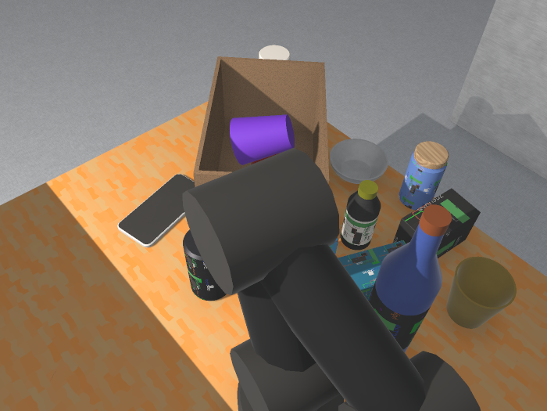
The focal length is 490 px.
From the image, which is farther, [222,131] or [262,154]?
[222,131]

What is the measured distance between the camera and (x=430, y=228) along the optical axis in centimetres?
51.4

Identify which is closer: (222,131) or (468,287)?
(468,287)

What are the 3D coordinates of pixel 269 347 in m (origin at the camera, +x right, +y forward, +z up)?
(-0.004, 0.530, -0.152)

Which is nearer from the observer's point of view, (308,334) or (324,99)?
(308,334)

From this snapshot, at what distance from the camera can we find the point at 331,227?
474 mm

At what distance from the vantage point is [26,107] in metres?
2.141

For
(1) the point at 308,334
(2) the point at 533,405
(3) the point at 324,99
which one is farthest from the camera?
(3) the point at 324,99

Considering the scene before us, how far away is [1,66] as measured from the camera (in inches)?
91.35

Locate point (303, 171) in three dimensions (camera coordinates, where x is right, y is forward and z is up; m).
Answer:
(0.029, 0.465, 0.032)

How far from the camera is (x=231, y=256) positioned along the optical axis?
429mm

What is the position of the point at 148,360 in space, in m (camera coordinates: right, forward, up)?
(-0.181, 0.720, -0.223)

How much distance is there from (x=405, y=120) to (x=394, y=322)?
1.674 metres

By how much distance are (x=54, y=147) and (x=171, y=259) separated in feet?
4.579

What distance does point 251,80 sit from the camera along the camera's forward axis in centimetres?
94.6

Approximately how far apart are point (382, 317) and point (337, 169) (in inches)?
14.07

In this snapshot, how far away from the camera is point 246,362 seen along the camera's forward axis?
54.7cm

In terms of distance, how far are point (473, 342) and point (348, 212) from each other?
0.275m

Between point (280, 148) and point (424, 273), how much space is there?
35.7 centimetres

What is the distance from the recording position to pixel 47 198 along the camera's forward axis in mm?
908

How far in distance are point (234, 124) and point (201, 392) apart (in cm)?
42.2

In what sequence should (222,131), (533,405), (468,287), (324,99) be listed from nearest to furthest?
(533,405) < (468,287) < (324,99) < (222,131)

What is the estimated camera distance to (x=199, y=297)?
77.7 centimetres
